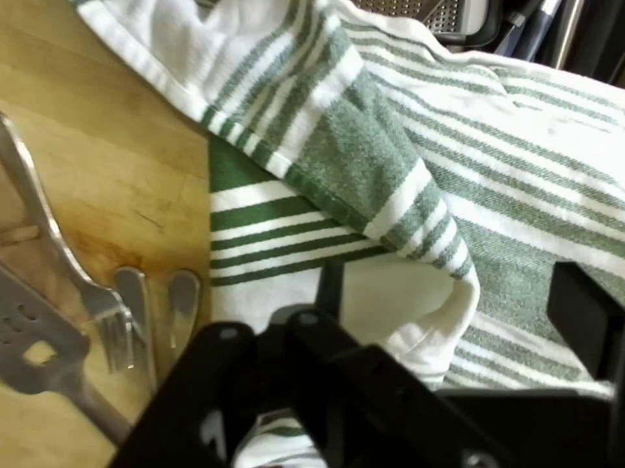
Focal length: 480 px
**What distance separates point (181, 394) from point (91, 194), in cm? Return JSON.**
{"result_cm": 28.1}

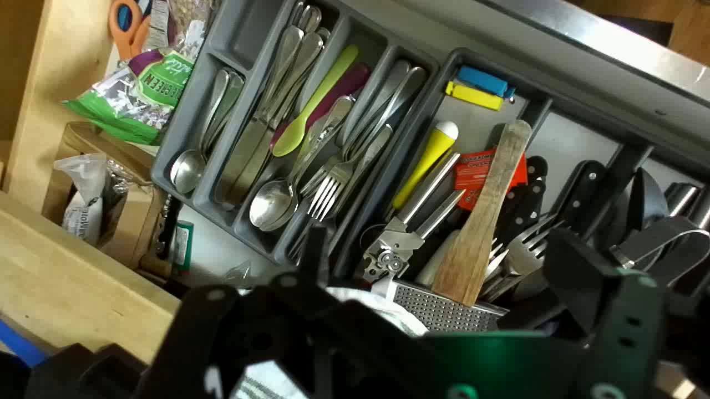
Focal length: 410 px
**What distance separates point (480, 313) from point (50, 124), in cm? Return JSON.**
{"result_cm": 53.2}

